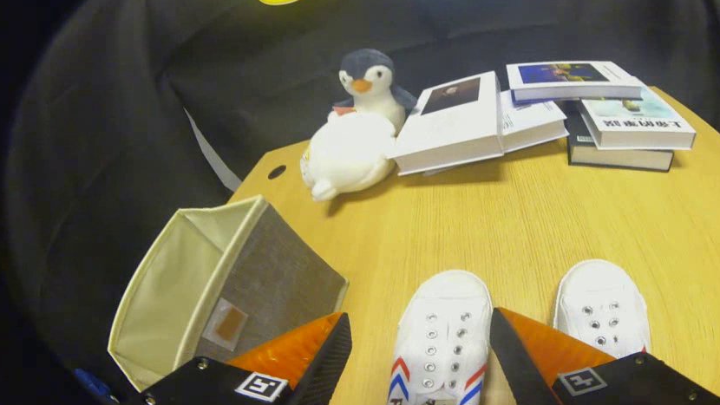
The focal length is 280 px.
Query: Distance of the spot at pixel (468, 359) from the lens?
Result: 16.8 cm
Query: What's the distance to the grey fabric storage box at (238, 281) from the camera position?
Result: 20.7 cm
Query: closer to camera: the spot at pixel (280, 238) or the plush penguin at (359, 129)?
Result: the spot at pixel (280, 238)
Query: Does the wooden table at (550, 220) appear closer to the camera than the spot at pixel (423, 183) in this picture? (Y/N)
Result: Y
